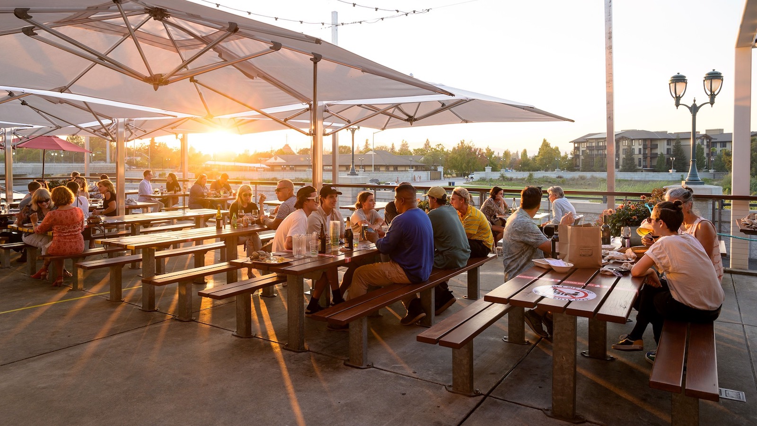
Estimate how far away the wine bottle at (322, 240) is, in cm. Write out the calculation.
Edges: (323, 223), (321, 253)
Real size ≈ 29.8 cm
Size in the image = √((323 - 321)² + (253 - 223)²) = 30 px
Focal length ≈ 490 px
Depth = focal length × real size / size in the image = 490 × 29.8 / 30 = 486.7 cm
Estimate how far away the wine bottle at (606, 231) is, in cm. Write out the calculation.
Edges: (605, 215), (605, 244)
Real size ≈ 31.9 cm
Size in the image = 244 - 215 = 29 px
Depth = focal length × real size / size in the image = 490 × 31.9 / 29 = 539.0 cm
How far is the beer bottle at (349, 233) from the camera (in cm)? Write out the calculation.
Edges: (348, 220), (348, 249)
Real size ≈ 30.8 cm
Size in the image = 249 - 220 = 29 px
Depth = focal length × real size / size in the image = 490 × 30.8 / 29 = 520.4 cm
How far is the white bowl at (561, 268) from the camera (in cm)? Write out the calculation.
Edges: (551, 265), (573, 265)
Real size ≈ 18.2 cm
Size in the image = 573 - 551 = 22 px
Depth = focal length × real size / size in the image = 490 × 18.2 / 22 = 405.4 cm
